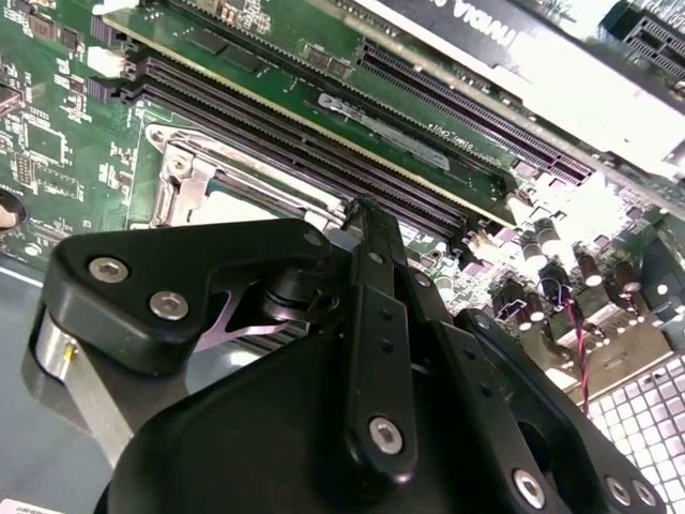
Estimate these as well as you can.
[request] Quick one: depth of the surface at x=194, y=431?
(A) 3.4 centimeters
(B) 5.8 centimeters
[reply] B
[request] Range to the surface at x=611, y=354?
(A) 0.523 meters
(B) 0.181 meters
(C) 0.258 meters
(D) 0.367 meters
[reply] B
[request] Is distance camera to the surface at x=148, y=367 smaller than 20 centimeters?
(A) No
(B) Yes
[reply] B
